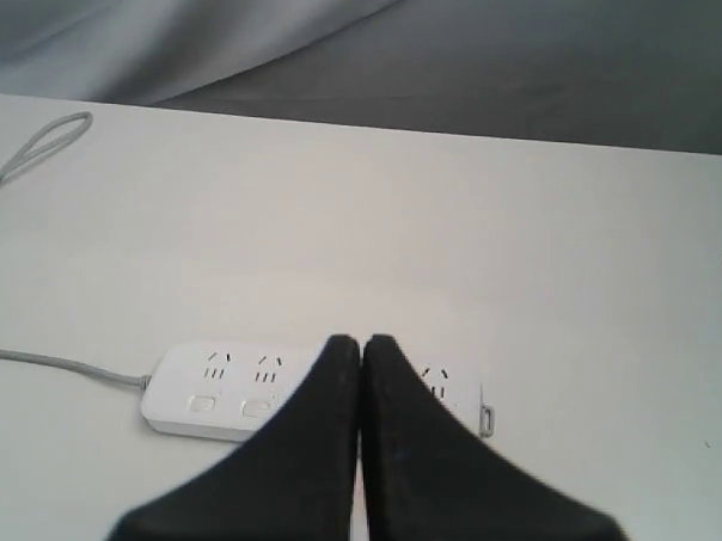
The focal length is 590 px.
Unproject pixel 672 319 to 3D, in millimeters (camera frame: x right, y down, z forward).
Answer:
(235, 37, 454)

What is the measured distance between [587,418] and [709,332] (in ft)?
0.388

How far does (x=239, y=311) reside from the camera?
0.519 m

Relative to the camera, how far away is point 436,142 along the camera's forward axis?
0.631 metres

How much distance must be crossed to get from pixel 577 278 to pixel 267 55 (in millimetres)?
516

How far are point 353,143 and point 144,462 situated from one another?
382 millimetres

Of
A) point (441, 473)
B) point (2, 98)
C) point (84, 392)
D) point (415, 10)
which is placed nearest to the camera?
point (441, 473)

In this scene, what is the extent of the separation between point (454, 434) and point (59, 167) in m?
0.739

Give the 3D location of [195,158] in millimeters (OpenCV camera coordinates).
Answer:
(-192, -130, 676)

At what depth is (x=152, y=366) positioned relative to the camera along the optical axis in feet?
1.622

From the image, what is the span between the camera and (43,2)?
83.2 cm

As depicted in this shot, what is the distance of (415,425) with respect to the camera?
8.2cm

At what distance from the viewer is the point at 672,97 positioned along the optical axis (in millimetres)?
659

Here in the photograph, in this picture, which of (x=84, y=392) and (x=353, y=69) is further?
(x=353, y=69)

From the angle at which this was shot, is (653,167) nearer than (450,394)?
No

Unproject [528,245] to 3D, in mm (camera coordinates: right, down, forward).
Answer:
(147, -22, 520)

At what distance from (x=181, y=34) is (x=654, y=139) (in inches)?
24.84

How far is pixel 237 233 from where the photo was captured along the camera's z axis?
583 mm

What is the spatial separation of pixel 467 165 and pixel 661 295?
0.221 meters

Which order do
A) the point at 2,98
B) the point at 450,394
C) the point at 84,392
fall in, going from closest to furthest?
the point at 450,394 → the point at 84,392 → the point at 2,98

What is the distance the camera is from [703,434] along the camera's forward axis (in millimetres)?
397

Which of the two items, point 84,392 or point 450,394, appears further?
point 84,392

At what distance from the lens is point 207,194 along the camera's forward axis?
2.066 ft
